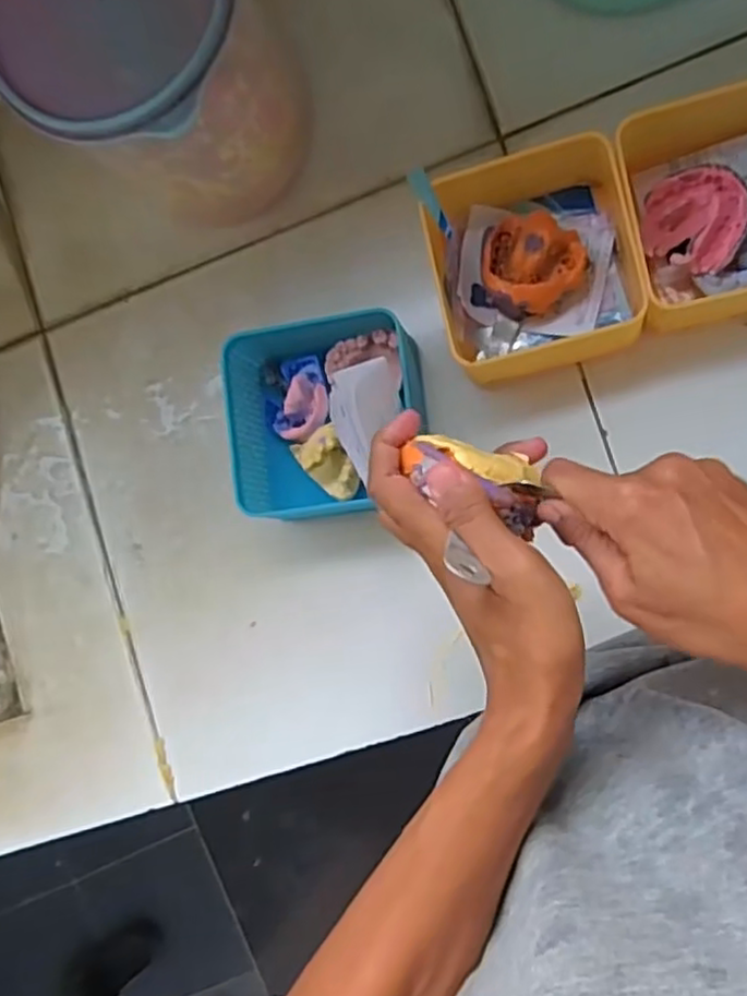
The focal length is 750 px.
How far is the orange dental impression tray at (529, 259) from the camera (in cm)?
52.4
